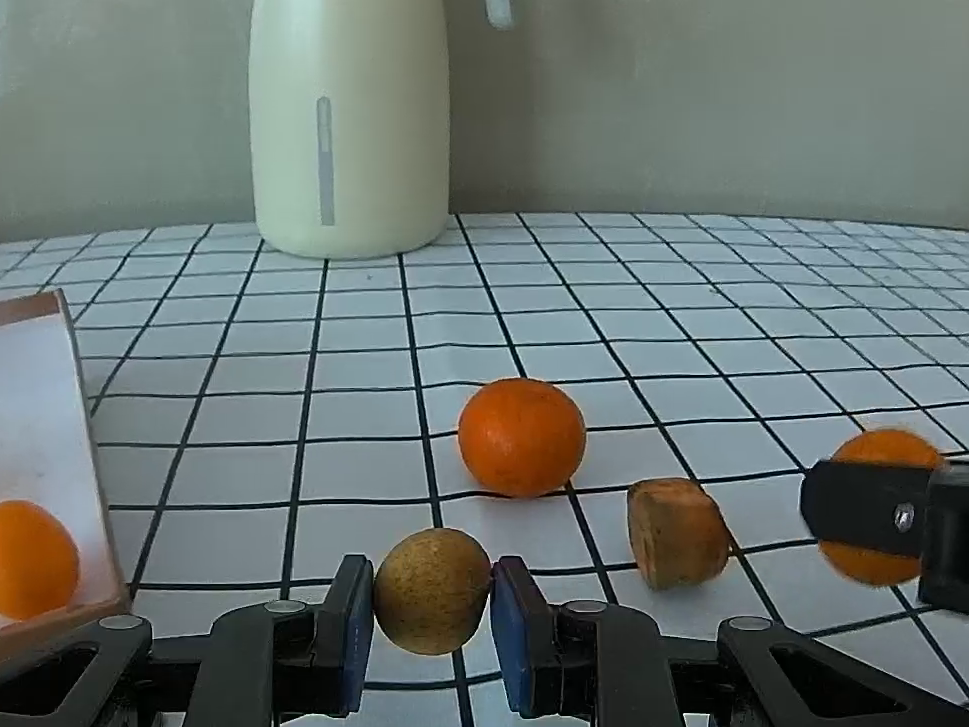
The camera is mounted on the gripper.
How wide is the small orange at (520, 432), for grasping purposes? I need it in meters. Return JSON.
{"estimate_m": 0.04}
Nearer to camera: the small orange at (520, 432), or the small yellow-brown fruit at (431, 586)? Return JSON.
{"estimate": "small yellow-brown fruit"}
